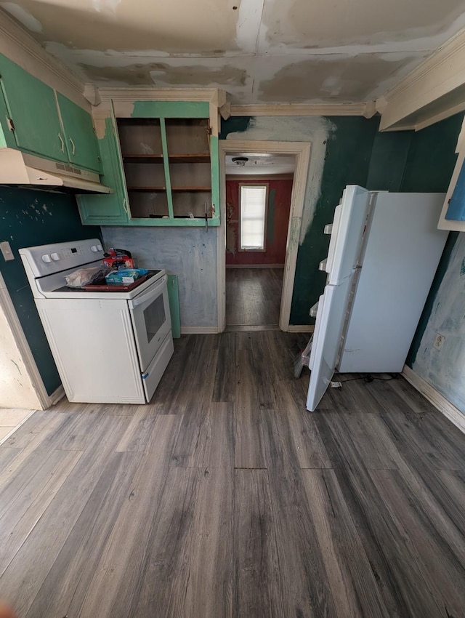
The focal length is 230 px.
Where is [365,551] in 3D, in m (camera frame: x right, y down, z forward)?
(0.60, 1.10, 1.02)

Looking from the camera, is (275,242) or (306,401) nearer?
(306,401)

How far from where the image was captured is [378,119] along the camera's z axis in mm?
2148

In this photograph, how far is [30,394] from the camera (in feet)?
5.60

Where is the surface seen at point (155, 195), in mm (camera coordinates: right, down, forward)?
(-808, -1180, 2367)

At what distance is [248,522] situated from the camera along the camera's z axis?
1.12m

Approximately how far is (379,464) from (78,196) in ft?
10.2

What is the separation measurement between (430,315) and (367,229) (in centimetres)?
94

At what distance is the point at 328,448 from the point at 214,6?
2.52 metres

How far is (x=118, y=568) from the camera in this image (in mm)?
970

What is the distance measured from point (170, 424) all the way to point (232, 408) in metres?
0.48

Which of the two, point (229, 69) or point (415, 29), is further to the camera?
point (229, 69)

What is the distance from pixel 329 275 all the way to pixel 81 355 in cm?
183

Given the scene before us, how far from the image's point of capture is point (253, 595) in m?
0.90

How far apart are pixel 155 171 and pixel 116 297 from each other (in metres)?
1.55

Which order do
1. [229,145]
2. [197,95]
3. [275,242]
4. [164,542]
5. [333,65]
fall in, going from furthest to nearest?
1. [275,242]
2. [229,145]
3. [197,95]
4. [333,65]
5. [164,542]

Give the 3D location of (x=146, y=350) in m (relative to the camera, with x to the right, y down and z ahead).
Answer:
(-0.67, 0.33, 1.77)

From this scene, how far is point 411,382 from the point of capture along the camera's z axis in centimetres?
203

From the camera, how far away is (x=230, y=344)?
2658 millimetres

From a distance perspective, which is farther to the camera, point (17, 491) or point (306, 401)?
point (306, 401)

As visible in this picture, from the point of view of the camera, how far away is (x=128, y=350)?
1644mm

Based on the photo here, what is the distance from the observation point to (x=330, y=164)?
2.30 metres

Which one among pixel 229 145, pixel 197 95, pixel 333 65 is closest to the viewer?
pixel 333 65
